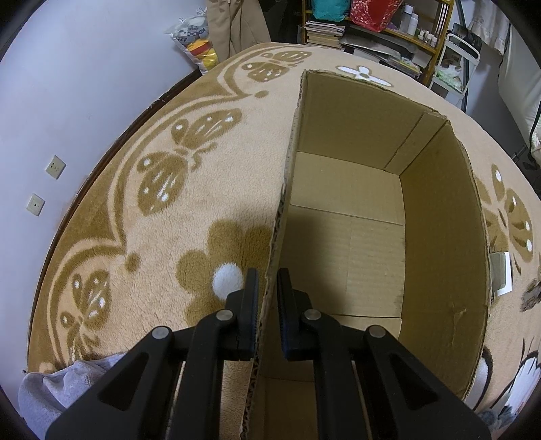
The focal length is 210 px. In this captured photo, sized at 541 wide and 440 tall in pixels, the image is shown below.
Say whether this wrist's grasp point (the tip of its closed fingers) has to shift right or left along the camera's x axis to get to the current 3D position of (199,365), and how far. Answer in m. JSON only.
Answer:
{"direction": "left", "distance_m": 0.021}

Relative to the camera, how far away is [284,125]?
0.838ft

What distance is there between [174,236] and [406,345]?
0.851 ft

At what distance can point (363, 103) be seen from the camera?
0.140 metres

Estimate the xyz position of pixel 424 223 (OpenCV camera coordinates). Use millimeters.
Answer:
(149, 3, 158)

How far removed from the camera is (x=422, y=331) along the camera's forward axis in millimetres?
123

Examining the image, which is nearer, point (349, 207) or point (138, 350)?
point (138, 350)

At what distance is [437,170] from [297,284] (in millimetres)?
169

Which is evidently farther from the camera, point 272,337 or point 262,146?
point 262,146

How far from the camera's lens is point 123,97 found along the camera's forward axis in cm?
69.2

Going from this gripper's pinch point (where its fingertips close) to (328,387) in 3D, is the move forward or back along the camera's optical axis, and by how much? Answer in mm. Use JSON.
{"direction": "back", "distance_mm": 87}

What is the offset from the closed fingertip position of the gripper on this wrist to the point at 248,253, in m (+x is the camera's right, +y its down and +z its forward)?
(-0.018, -0.005, 0.066)

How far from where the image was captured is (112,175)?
10.28 inches

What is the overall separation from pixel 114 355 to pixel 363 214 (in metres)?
0.325

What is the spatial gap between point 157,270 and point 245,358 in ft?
0.556

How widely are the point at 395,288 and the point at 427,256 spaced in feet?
0.157

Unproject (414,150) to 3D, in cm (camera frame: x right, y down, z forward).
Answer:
(15.2, -7.3, 16.8)

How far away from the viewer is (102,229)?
22.7cm

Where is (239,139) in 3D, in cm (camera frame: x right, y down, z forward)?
(-3.6, -10.6, 25.6)

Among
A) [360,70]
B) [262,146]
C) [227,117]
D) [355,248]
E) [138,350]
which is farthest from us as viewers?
[360,70]

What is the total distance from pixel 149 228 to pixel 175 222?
3.6cm

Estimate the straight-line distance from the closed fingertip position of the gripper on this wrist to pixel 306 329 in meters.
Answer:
0.061

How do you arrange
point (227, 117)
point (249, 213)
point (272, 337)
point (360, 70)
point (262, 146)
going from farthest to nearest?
point (360, 70) → point (227, 117) → point (262, 146) → point (249, 213) → point (272, 337)

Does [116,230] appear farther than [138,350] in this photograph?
Yes

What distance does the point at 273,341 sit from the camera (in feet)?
0.516

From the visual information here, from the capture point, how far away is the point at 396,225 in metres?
0.195

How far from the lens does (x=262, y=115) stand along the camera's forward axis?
26.9 centimetres
